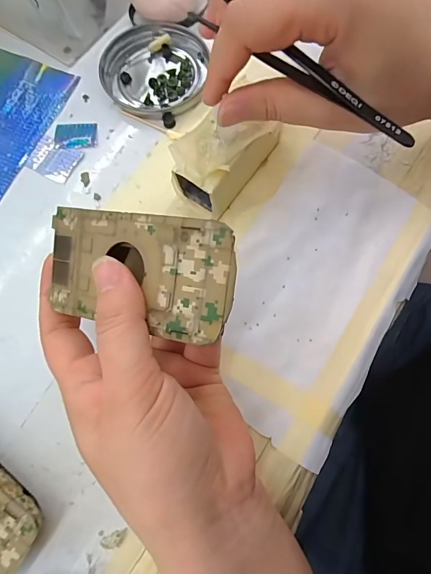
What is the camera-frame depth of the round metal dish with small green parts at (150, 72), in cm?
26.7
